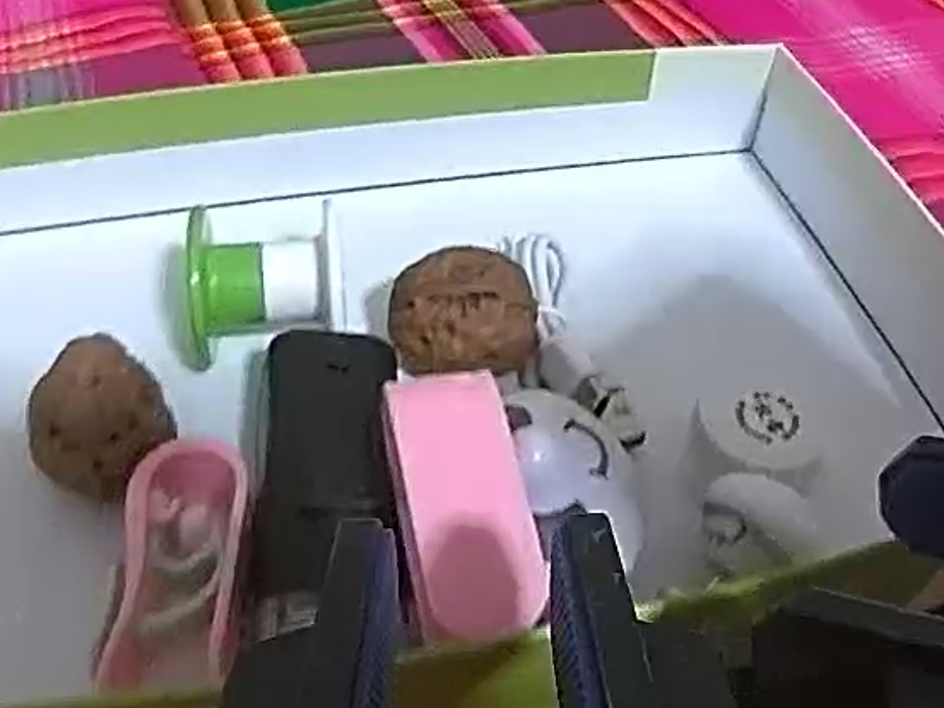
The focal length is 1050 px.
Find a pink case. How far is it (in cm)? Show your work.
Position in the image: (472, 551)
Edge pixels: (401, 518), (523, 495)
Apparent span = √((523 - 401)² + (518 - 495)²) = 124 px
True span ≈ 1.8 cm
Distance from the camera = focal length · true span / apparent span = 1050 · 1.8 / 124 = 15.2 cm
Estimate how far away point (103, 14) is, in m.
0.33
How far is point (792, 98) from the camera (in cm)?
26.2
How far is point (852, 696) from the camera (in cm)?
11.3
